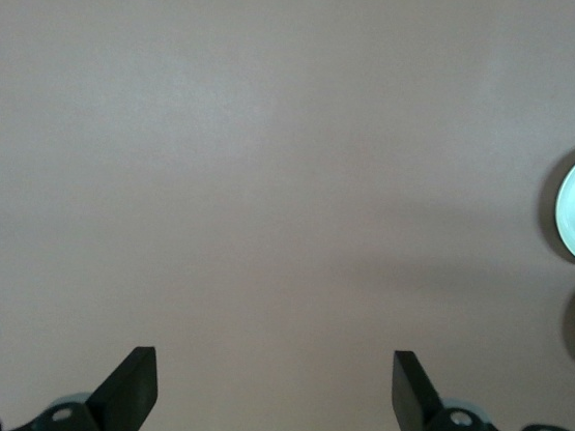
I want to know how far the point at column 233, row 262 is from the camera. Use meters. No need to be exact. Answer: Estimated at 0.65 meters.
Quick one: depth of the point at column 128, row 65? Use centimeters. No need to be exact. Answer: 61 centimeters, roughly.
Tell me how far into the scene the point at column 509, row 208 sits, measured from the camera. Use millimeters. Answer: It's roughly 604 millimeters from the lens.
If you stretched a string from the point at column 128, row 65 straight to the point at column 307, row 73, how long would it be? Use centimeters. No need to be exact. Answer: Roughly 27 centimeters in a straight line.
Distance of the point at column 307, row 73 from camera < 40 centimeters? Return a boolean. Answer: False
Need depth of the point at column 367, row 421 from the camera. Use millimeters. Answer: 673 millimeters or so.
